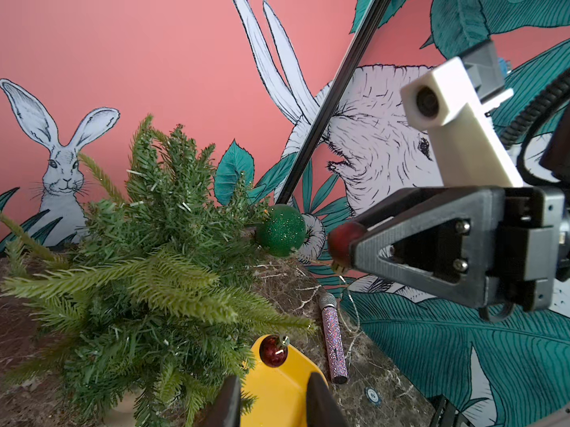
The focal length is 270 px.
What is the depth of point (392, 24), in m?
0.721
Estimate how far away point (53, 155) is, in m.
0.496
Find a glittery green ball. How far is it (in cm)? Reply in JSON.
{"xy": [279, 229], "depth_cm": 29.3}
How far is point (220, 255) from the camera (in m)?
0.288
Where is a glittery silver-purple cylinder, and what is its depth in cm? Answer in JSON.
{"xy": [334, 346], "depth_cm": 64.6}
